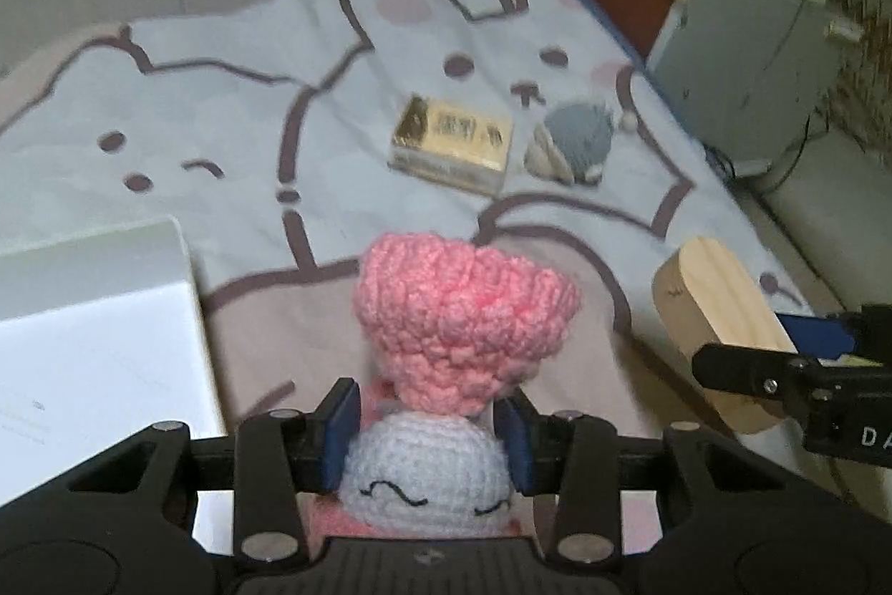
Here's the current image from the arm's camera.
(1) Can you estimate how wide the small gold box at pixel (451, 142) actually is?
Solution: I'd put it at 7.1 cm.
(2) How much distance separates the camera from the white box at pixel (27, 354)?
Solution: Roughly 21.7 cm from the viewpoint.
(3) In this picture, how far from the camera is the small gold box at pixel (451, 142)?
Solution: That's 32.2 cm.
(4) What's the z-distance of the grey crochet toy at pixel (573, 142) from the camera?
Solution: Approximately 33.0 cm.
